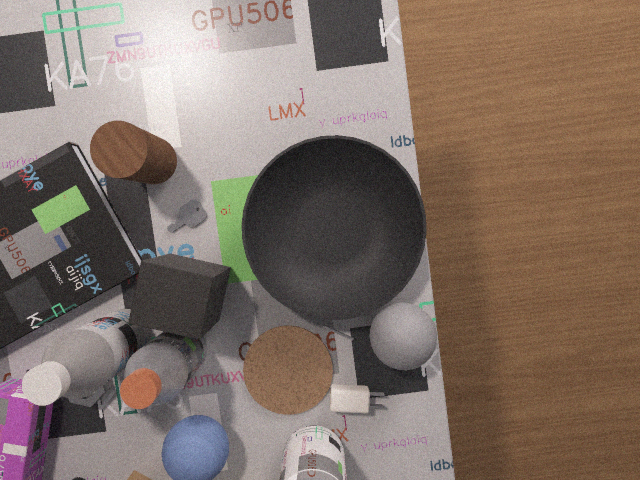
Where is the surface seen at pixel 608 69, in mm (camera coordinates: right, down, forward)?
(682, -403, 1142)

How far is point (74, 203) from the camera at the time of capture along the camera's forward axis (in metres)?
0.496

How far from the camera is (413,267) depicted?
1.560 feet

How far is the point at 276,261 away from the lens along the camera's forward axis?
500mm

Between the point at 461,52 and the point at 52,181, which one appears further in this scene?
the point at 461,52

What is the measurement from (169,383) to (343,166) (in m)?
0.265

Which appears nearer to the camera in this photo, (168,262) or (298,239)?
(168,262)

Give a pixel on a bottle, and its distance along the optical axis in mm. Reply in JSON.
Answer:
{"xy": [85, 359], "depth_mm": 396}

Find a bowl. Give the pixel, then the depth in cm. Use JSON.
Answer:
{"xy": [334, 227], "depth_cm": 51.1}

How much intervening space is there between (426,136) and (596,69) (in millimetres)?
429

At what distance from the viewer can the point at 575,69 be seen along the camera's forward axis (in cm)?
114.3

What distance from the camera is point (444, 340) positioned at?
1177 mm

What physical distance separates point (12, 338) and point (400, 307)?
1.319ft

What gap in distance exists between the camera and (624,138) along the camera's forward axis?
3.775 ft

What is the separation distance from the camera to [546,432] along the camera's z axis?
1.188 meters

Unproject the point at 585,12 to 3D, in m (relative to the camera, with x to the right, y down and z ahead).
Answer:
(0.624, -0.534, 1.136)

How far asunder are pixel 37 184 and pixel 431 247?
875mm

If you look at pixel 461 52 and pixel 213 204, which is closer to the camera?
pixel 213 204

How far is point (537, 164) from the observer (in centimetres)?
115.4
